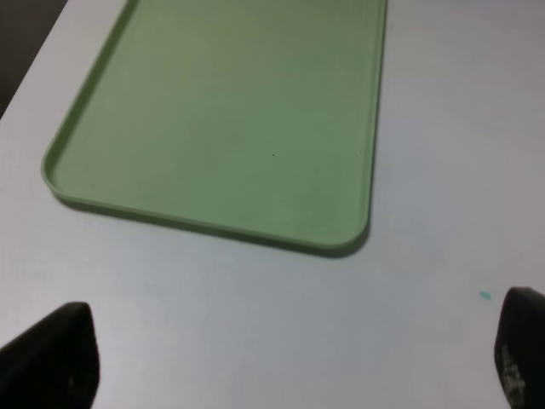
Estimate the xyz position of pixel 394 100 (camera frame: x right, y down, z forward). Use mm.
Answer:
(116, -95, 489)

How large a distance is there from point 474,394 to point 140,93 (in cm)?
35.9

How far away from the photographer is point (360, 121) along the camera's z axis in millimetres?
467

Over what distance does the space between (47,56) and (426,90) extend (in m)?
0.36

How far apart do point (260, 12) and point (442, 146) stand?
9.29 inches

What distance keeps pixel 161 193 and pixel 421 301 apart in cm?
21.4

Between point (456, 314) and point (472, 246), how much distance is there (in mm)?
61

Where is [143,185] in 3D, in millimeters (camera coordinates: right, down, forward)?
(-102, -13, 414)

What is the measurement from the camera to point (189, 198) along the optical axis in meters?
0.41

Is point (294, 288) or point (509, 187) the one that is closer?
point (294, 288)

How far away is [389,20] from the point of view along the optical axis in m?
0.56

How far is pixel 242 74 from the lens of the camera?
1.611 feet

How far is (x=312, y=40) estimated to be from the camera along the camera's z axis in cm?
52.5

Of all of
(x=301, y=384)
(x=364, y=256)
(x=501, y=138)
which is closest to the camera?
(x=301, y=384)

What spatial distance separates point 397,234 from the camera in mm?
406

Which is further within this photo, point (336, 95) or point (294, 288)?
point (336, 95)

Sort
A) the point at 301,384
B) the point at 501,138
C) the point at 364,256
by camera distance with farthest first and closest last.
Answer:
the point at 501,138
the point at 364,256
the point at 301,384

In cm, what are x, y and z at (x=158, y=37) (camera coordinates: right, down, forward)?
(-11.1, -16.2, 51.3)

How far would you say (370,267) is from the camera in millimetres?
389

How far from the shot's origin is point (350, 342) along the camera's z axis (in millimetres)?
356

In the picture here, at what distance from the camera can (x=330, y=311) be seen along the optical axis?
368mm

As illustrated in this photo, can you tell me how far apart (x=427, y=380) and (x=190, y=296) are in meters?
0.17

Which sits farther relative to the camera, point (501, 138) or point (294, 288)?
point (501, 138)
